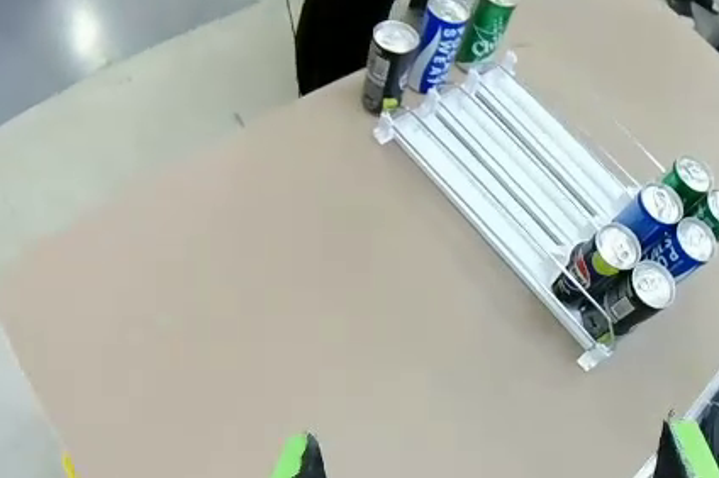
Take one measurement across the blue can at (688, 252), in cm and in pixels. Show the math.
Actual span: about 5.0 cm
Edge pixels: (666, 232), (702, 264)
Span in the image = sqrt((702 - 666)^2 + (264 - 232)^2) = 48 px
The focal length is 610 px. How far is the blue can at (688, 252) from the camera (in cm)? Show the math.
Depth = focal length * actual span / span in the image = 610 * 5.0 / 48 = 63.5 cm
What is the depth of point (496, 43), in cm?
77.9
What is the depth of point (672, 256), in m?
0.625
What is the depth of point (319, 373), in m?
0.592
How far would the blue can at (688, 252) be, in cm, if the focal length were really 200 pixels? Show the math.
Depth = focal length * actual span / span in the image = 200 * 5.0 / 48 = 20.8 cm
